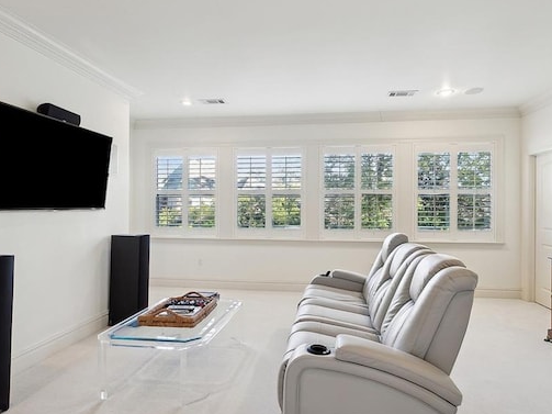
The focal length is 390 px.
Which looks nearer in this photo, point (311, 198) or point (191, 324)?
point (191, 324)

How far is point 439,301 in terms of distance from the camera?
1.82 m

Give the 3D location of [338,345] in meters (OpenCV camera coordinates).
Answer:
(0.29, 0.64, 1.83)

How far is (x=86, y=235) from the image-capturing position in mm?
3842

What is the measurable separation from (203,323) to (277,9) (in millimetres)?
2260

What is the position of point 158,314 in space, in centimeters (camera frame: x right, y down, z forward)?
(-85, 78, 289)

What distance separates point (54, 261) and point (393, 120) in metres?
4.52

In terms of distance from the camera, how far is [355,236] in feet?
18.9

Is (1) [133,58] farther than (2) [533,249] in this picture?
No

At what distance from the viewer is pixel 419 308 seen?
6.14 ft

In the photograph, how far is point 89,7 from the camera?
2.64m

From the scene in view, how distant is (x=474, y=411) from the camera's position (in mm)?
2436

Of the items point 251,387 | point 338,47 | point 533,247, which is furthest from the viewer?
point 533,247

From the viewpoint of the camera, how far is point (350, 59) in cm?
352

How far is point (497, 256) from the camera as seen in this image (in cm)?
539

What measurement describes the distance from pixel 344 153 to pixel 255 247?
193 centimetres

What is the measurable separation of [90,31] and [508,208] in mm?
5357

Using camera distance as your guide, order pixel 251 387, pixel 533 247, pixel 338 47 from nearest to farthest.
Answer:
pixel 251 387 → pixel 338 47 → pixel 533 247

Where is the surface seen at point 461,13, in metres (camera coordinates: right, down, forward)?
(1.27, -1.32, 2.65)

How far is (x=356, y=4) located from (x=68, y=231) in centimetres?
303

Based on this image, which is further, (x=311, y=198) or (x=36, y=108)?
(x=311, y=198)

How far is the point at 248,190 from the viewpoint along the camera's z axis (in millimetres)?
6053

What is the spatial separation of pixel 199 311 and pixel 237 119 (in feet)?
12.0
